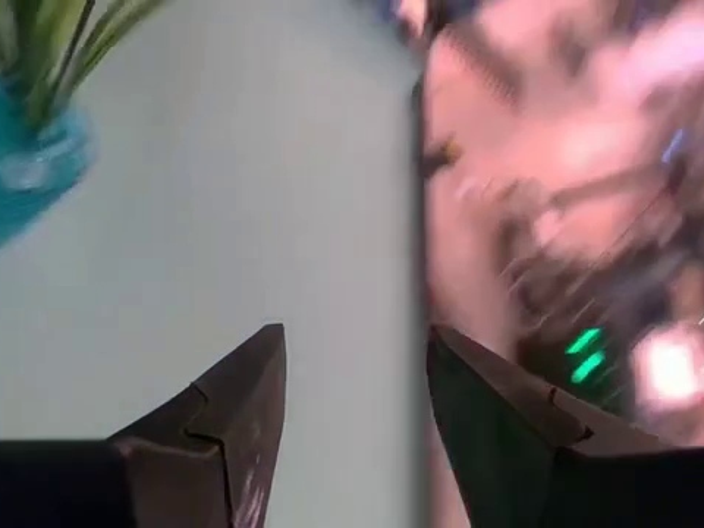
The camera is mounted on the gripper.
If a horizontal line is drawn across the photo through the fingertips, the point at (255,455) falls below it.
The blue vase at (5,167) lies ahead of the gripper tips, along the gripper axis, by 101 millimeters.
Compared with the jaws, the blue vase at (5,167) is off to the left.
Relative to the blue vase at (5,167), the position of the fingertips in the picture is lower.
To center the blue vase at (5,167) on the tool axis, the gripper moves 139 millimeters to the left and 25 millimeters up.
